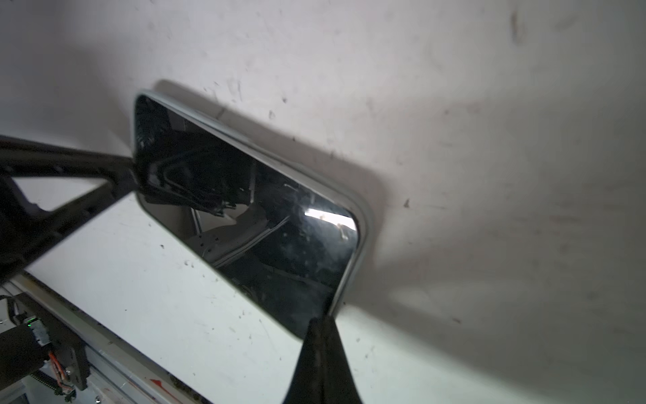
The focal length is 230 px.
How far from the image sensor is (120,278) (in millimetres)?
203

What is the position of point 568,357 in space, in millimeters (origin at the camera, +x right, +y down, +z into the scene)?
(82, 49, 75)

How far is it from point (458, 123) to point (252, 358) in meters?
0.167

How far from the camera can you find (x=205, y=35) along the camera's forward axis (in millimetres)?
107

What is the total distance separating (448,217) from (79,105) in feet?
0.836

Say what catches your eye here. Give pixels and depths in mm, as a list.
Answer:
- phone (244, 209): 113 mm

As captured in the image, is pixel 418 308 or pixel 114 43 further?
pixel 114 43

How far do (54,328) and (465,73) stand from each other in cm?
49.0

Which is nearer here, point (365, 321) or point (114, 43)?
point (365, 321)

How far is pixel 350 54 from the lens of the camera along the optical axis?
0.082 metres

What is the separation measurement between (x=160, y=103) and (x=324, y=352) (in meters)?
0.137

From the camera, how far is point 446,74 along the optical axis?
0.236 ft

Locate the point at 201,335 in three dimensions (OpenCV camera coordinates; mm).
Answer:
(-88, 94, 166)

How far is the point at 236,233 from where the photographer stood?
12.0 centimetres

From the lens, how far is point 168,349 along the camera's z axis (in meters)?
0.192

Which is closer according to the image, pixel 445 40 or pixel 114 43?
pixel 445 40

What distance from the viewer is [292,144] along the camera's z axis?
10.0 cm

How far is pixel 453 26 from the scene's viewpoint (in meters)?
0.069
